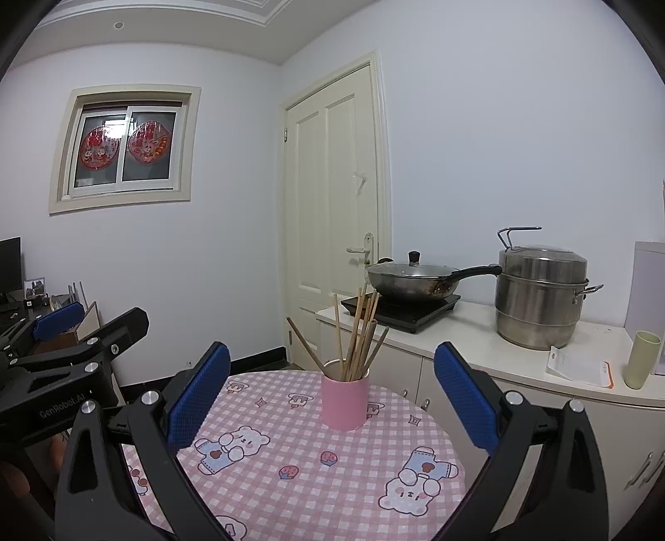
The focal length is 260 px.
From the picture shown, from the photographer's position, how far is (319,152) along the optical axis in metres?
1.47

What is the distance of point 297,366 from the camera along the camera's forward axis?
6.273 ft

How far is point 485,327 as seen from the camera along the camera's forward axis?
2.082 feet

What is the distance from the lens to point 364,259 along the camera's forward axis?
1300 millimetres

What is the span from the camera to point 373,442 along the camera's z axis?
1.136 feet

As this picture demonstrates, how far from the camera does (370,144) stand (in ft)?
3.85

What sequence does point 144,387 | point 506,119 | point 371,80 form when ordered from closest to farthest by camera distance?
point 506,119 → point 371,80 → point 144,387

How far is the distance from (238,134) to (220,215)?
2.012ft

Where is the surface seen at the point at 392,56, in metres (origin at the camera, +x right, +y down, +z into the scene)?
(0.316, -1.114, 0.963)

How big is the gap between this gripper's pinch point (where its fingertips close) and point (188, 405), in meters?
0.08

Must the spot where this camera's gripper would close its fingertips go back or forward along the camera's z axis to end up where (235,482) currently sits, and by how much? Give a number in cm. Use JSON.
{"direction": "forward", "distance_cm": 12.1}

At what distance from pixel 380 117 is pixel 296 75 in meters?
1.01

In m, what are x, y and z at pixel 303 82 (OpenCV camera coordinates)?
(-0.205, -1.377, 1.500)

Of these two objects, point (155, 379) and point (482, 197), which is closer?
point (482, 197)

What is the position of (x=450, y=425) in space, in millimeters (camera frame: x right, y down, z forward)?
(287, 369, 490)

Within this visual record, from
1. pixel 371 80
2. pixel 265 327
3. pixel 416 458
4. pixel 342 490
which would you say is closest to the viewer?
pixel 342 490

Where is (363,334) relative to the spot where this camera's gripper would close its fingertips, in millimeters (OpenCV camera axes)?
(55, 72, 305)

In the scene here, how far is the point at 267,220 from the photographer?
180.6cm

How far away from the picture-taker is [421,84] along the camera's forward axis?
2.947ft

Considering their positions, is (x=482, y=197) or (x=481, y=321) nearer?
(x=481, y=321)

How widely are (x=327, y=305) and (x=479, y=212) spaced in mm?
1029

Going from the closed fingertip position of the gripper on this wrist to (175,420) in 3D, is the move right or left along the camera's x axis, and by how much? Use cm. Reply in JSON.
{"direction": "left", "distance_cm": 5.0}

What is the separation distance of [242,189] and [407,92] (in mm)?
1228

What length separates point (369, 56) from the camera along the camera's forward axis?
1.05 meters

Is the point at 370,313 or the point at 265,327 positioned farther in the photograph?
the point at 265,327

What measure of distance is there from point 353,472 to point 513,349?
459 mm

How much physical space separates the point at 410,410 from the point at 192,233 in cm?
156.5
